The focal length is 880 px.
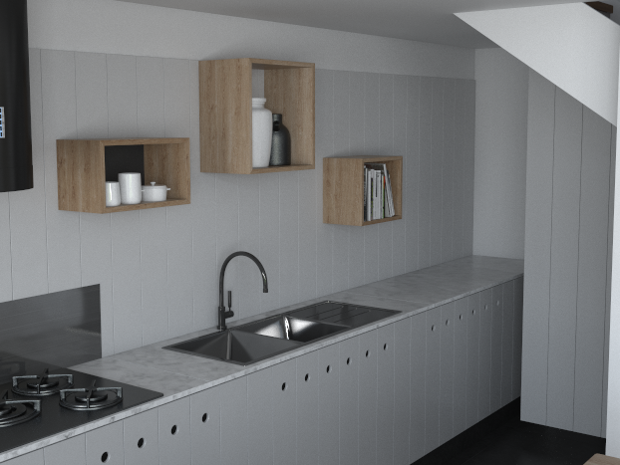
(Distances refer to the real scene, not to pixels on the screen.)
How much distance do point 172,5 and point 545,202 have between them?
2.37 m

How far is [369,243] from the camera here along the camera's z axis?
5.01m

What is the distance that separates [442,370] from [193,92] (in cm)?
196

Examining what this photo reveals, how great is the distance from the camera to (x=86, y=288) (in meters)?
3.39

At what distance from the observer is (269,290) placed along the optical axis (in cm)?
431

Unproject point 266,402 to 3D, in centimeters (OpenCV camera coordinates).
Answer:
(-17, 66, 343)

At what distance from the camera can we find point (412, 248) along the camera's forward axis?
5.41 metres

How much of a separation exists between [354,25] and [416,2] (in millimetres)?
876

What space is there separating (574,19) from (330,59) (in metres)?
1.39

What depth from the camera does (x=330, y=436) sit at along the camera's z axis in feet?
12.5

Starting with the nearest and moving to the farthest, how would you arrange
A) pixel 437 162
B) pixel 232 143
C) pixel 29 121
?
pixel 29 121 < pixel 232 143 < pixel 437 162

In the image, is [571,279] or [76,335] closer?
[76,335]

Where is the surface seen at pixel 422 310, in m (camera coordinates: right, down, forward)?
(0.56, 0.38, 4.39)

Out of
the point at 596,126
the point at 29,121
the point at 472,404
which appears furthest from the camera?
the point at 472,404

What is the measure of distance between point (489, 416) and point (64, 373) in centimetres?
285

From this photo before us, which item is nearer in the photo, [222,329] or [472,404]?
[222,329]

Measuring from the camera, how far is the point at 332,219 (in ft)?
15.1

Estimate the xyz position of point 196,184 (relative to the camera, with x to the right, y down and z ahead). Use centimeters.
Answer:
(-50, -21, 384)

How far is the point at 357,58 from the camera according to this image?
479 centimetres

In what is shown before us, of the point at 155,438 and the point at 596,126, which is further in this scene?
the point at 596,126

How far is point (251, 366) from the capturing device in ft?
11.0

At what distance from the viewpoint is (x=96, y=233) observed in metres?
3.41

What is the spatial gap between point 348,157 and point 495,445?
6.03 ft
